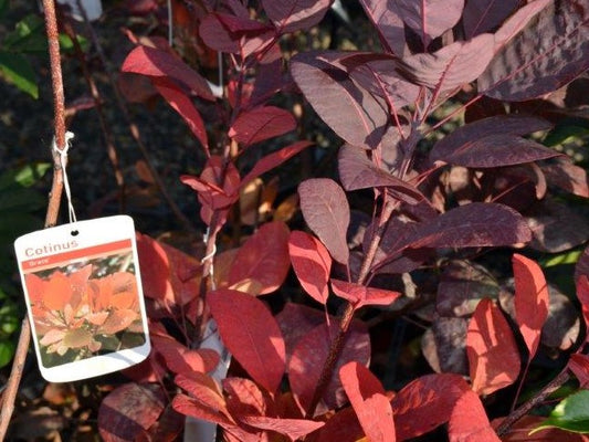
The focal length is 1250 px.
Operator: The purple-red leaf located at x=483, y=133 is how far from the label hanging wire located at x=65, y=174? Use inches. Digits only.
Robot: 10.3
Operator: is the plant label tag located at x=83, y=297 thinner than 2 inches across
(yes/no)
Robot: No
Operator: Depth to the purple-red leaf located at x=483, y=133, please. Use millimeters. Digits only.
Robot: 795
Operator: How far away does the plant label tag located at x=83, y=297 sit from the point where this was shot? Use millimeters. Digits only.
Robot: 821
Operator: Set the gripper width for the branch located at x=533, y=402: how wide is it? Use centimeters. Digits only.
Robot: 0.5
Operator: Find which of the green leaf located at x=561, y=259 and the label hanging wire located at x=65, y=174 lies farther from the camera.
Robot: green leaf
